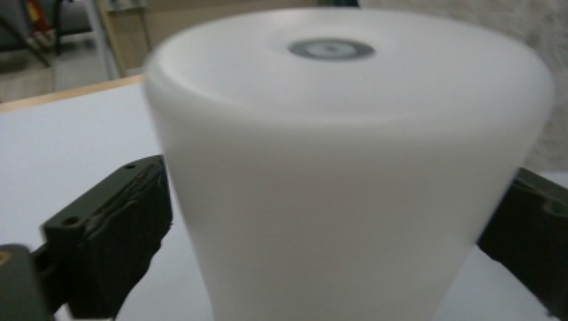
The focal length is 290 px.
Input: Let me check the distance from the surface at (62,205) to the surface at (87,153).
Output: Approx. 64 mm
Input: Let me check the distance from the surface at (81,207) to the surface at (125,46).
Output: Approx. 1601 mm
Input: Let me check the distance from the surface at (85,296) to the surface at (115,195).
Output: Approx. 22 mm
